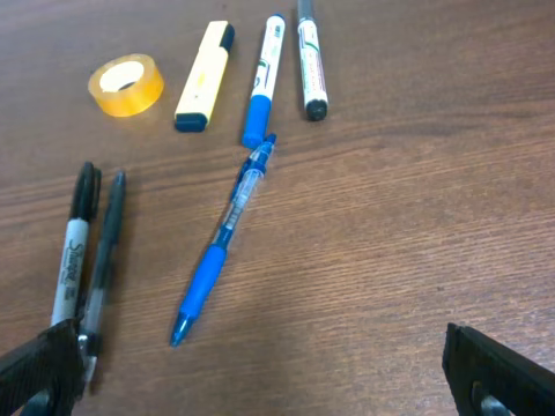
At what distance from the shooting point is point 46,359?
78mm

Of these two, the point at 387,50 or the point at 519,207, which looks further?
the point at 387,50

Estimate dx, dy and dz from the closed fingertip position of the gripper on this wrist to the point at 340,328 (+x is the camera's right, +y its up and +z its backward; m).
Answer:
(0.034, -0.026, -0.093)

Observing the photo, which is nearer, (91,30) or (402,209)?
(402,209)

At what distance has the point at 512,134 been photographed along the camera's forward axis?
0.23m

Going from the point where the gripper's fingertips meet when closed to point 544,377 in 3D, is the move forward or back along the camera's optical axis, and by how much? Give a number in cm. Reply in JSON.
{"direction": "back", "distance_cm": 2.7}

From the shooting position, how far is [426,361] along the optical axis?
0.573 feet

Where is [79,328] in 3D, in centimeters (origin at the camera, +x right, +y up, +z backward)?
(-10.7, -6.5, -19.9)

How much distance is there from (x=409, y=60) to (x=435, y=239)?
15.1cm

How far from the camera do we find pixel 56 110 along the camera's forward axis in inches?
12.36

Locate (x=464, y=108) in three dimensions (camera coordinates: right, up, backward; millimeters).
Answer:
(124, 67, -252)

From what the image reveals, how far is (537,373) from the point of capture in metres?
0.07

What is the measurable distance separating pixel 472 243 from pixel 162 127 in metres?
0.22

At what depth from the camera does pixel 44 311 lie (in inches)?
8.44

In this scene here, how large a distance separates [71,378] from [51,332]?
0.047 feet

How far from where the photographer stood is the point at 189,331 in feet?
0.65

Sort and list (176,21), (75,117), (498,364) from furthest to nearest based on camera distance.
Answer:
(176,21) > (75,117) > (498,364)

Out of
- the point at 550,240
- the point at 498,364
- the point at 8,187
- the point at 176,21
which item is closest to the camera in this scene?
the point at 498,364

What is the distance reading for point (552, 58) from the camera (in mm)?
265

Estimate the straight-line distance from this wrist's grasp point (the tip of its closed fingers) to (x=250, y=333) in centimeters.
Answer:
10.2

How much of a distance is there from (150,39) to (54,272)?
0.771 ft

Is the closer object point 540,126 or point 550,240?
point 550,240

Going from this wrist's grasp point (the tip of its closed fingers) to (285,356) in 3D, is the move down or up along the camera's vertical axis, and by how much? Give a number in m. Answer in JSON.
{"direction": "down", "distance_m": 0.038}

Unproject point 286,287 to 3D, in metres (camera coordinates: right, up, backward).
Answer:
(0.005, -0.043, -0.203)

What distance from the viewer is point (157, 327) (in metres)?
0.20

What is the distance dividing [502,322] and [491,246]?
4.0cm

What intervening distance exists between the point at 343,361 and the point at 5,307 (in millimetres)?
200
